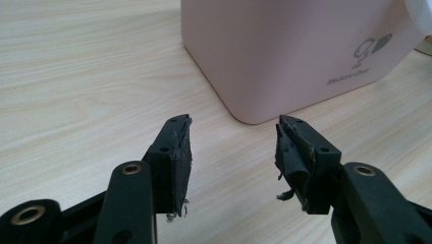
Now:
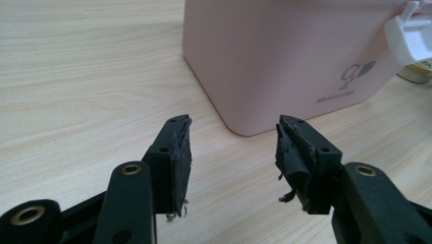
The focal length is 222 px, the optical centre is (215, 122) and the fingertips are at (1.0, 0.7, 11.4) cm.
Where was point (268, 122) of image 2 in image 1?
[274, 111]
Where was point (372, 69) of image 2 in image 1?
[388, 43]
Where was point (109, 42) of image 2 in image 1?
[106, 35]
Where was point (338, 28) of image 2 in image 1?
out of view
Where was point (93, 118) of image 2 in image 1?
[93, 114]
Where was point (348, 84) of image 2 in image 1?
[362, 62]
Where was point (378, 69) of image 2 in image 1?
[395, 43]
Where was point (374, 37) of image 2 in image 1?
[391, 6]
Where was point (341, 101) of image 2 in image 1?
[355, 80]
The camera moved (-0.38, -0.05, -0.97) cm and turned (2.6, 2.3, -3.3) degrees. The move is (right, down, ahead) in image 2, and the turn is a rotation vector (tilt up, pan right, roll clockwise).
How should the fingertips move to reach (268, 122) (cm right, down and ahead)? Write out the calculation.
Same point in image 1: (274, 111)
Lens distortion: small
Corrected for the turn = (274, 111) rotated by (-2.6, -2.3, 3.3) degrees = (265, 124)
Disparity in x = 265 - 268 = -3 px, too small to triangulate
Depth by eye ~ 19.5 cm
Right of the camera = (x - centre x) * depth / focal length = (268 - 215) * 19.5 / 222 = 4.7 cm
Down from the camera = (y - centre y) * depth / focal length = (122 - 122) * 19.5 / 222 = 0.0 cm
From the fingertips = (right, down, depth) - fingertips = (4.7, 0.0, 19.5) - (1.0, 0.7, 11.4) = (3.7, -0.7, 8.1) cm
Between the fingers? no
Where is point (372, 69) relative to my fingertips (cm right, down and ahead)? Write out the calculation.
Same point in image 1: (388, 43)
Lens distortion: small
Corrected for the turn = (388, 43) rotated by (-2.6, -2.3, 3.3) degrees = (376, 66)
Disparity in x = 376 - 372 = 4 px, too small to triangulate
Depth by eye ~ 20.4 cm
Right of the camera ~ 14.6 cm
Down from the camera ~ -4.9 cm
From the fingertips = (right, down, depth) - fingertips = (14.6, -4.9, 20.4) - (1.0, 0.7, 11.4) = (13.6, -5.6, 9.0) cm
Between the fingers? no
